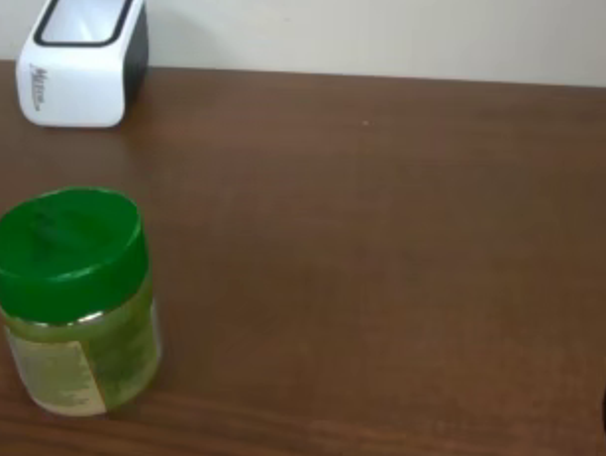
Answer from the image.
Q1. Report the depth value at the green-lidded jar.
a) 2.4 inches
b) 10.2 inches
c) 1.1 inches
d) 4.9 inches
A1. b

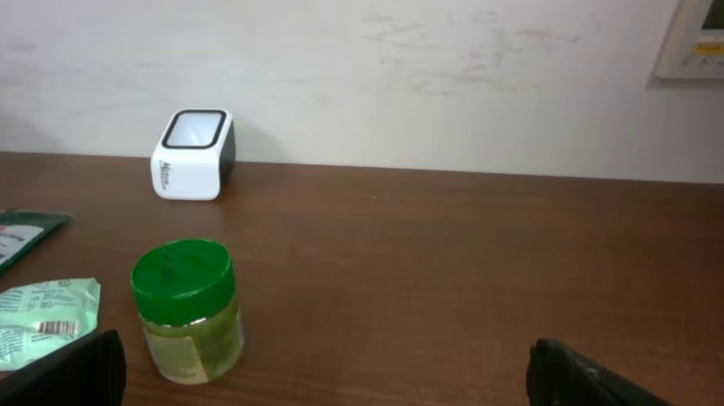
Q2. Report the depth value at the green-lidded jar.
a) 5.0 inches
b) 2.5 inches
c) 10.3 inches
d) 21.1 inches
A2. c

